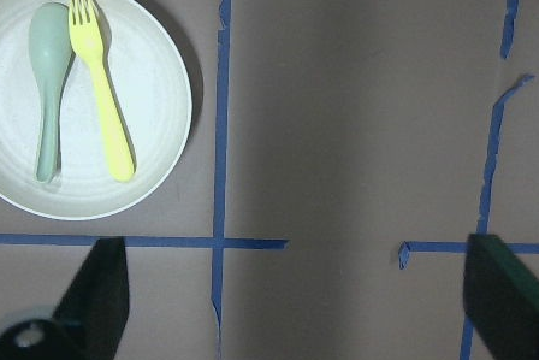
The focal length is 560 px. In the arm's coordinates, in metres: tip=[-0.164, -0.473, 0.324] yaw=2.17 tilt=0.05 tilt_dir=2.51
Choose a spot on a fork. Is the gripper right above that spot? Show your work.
Fork: at (82, 10)
Where the gripper would land: (259, 86)
Error right in the image ≈ -0.141 m
Error up in the image ≈ 0.066 m
Image right, in the arm's axes = (cos(yaw), sin(yaw)) = (cos(2.17), sin(2.17)) = (-0.564, 0.826)
Image up, in the arm's axes = (-sin(yaw), cos(yaw)) = (-0.826, -0.564)
Move = error right × image right + error up × image up = -0.141 × (-0.564, 0.826) + 0.066 × (-0.826, -0.564) = (0.025, -0.154) m
New position = tip + move = (-0.164, -0.473) + (0.025, -0.154) = (-0.139, -0.627) m
Distance to move = √(0.025² + (-0.154)²) = 0.156 m
Lined up (within 0.02 m)? 0.156 ≥ 0.02, so no
